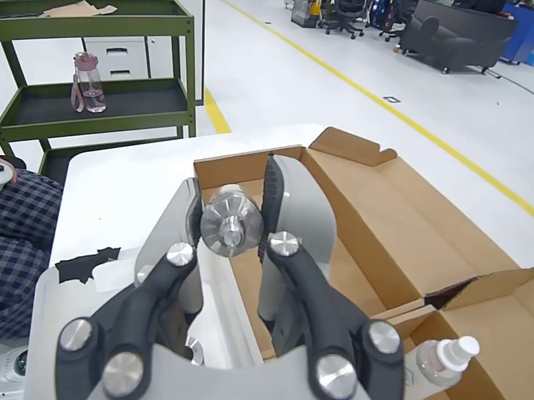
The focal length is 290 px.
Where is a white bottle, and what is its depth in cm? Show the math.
Location: (435, 364)
Edges: (427, 341), (447, 387)
Apparent size = sqrt((447 - 427)^2 + (387 - 341)^2) = 50 px
Real size ≈ 4.1 cm
Depth = focal length * real size / apparent size = 290 * 4.1 / 50 = 23.8 cm
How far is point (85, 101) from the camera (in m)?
1.094
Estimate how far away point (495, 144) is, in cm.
202.4
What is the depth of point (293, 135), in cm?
69.5
